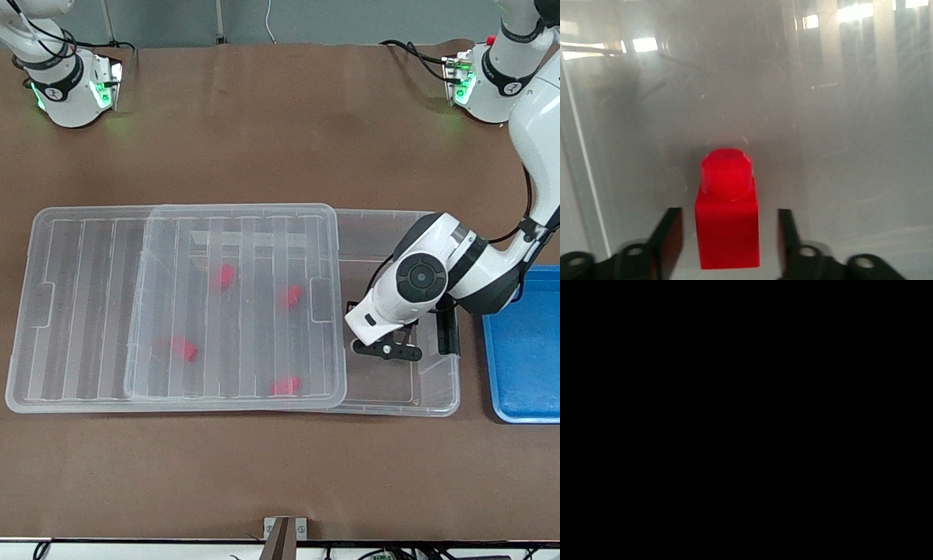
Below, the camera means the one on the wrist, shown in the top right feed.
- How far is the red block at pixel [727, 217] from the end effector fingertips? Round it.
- about 2 centimeters
